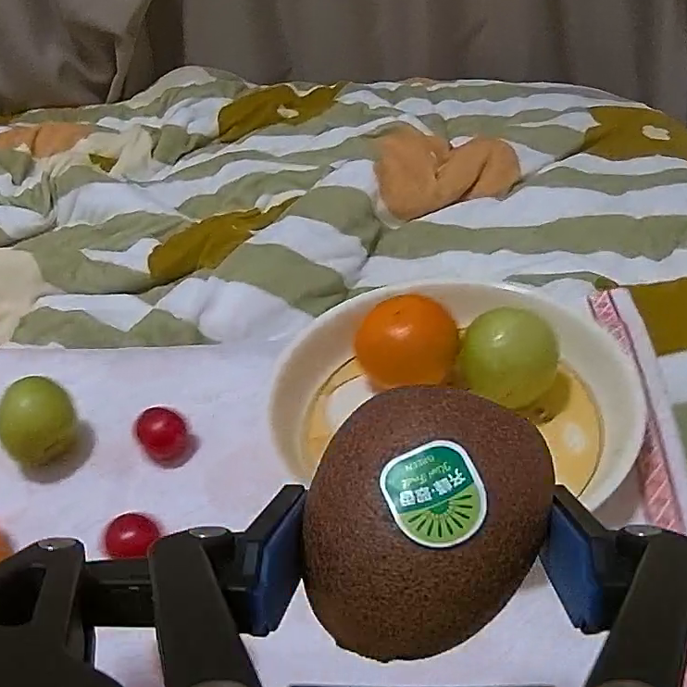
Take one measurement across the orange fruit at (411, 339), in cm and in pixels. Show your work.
Real size ≈ 5.9 cm
Opposite edges: (353, 343), (458, 337)
Size in the image = √((458 − 353)² + (343 − 337)²) = 105 px
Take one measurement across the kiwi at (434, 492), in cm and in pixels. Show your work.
Real size ≈ 5.4 cm
Opposite edges: (368, 656), (474, 395)
Size in the image = √((474 − 368)² + (656 − 395)²) = 282 px
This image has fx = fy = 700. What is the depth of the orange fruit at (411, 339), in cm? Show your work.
Depth = focal length × real size / size in the image = 700 × 5.9 / 105 = 39.3 cm
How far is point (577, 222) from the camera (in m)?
0.881
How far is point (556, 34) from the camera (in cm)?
140.0
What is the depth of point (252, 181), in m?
0.993
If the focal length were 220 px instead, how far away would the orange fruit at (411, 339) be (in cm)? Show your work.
Depth = focal length × real size / size in the image = 220 × 5.9 / 105 = 12.4 cm
